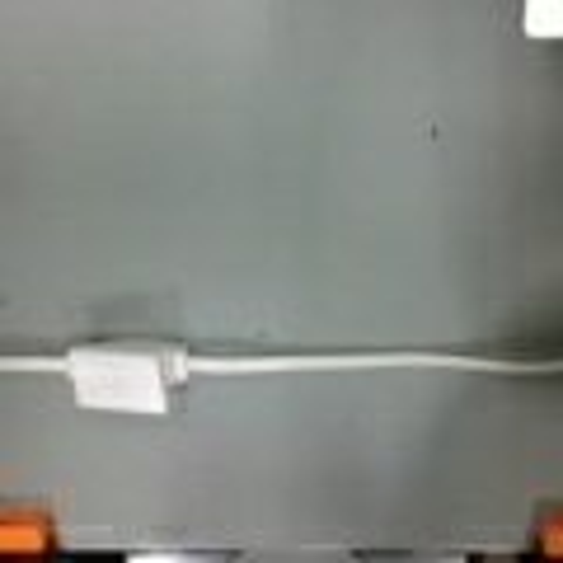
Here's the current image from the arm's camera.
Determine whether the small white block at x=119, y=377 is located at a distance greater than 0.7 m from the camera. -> no
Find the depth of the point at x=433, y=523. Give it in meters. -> about 0.385 m
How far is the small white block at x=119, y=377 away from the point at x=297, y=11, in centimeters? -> about 17.7 cm
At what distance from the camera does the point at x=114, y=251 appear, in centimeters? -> about 32.9 cm
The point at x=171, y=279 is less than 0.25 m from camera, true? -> no
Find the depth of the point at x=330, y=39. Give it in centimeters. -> about 29.3 cm
